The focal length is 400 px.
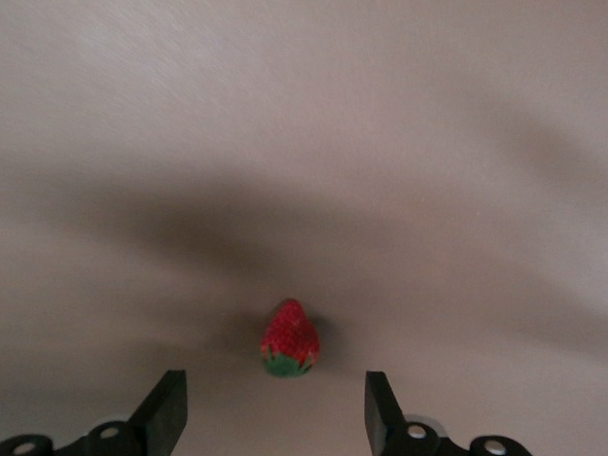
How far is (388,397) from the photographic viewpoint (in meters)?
0.132

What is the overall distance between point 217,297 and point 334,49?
0.442 ft

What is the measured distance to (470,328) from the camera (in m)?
0.254

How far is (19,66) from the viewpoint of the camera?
0.522 feet

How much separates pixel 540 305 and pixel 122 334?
0.849 feet

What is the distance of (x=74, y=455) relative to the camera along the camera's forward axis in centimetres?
10.5

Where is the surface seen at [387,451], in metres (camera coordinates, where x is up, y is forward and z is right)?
(-0.057, 0.101, 0.021)

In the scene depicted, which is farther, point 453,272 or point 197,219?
point 453,272

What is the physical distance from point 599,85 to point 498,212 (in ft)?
0.308

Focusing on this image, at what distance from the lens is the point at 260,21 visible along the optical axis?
179mm

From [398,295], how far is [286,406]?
92 mm

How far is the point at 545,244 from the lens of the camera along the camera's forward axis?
0.836 feet

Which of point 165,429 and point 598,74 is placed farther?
point 598,74

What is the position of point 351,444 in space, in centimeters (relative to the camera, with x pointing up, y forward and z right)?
(-13.8, 25.0, 3.0)

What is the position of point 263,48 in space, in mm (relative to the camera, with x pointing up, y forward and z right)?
(81, 182, -18)

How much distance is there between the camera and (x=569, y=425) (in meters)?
0.305

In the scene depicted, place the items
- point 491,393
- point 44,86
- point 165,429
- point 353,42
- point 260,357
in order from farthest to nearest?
point 491,393 > point 260,357 > point 353,42 > point 44,86 > point 165,429

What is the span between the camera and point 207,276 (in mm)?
200

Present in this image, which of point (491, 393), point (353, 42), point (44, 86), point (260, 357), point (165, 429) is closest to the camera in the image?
point (165, 429)

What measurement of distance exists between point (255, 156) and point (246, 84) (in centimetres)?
3.3

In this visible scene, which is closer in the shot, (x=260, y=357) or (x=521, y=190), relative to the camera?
(x=260, y=357)

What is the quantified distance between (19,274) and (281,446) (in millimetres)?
170

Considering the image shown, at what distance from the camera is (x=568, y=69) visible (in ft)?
0.747
